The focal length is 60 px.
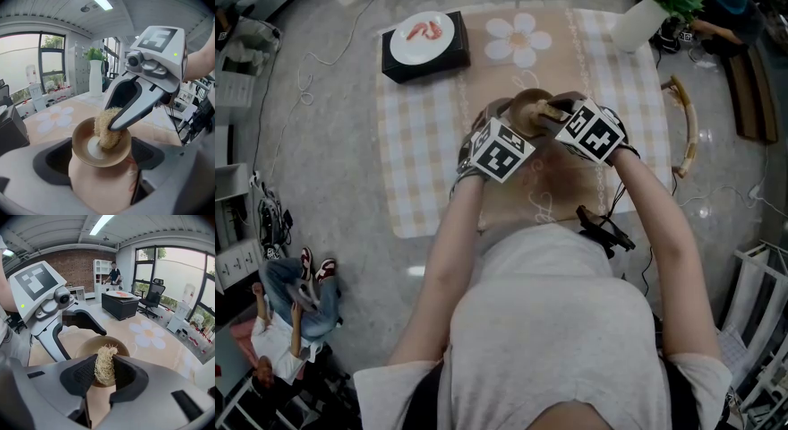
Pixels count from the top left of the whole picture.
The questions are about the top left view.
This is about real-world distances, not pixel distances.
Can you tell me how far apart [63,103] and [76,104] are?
8.1 cm

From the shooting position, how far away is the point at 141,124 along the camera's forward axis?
0.215 metres

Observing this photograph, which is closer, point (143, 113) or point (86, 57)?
point (143, 113)

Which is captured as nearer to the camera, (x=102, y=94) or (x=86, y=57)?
(x=102, y=94)

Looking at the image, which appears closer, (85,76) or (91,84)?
(91,84)

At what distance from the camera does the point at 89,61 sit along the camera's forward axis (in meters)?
2.067

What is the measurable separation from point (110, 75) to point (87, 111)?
435.8 cm

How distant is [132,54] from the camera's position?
10.2 centimetres

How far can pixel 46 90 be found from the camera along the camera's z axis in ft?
5.262

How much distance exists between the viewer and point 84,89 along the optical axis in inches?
91.57

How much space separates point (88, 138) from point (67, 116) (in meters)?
0.140

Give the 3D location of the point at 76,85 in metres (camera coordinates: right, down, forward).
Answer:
(-1.065, -0.770, 1.983)

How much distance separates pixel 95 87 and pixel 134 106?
1.125 feet

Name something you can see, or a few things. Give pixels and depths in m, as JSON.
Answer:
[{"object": "shallow wooden-looking bowl", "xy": [85, 147], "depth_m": 0.121}]

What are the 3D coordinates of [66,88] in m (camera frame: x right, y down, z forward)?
(-1.455, -0.665, 1.930)

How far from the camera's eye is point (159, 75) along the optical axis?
0.308 feet

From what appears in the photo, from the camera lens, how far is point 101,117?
12.0 cm

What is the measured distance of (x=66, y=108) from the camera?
266mm
